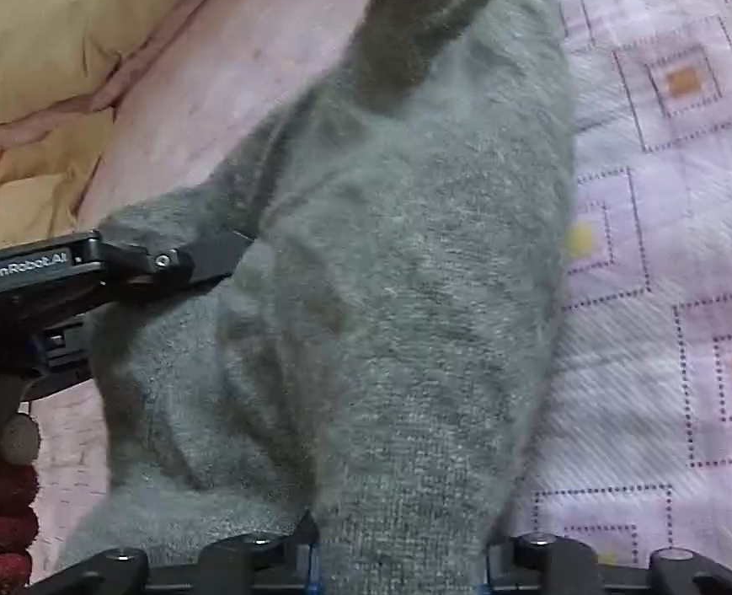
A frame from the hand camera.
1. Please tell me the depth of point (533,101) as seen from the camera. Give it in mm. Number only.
169
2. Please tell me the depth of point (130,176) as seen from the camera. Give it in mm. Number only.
521
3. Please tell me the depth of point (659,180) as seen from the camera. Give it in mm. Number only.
149
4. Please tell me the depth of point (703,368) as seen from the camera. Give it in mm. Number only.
126
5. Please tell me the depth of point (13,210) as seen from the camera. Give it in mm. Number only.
663
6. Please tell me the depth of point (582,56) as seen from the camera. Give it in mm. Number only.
184
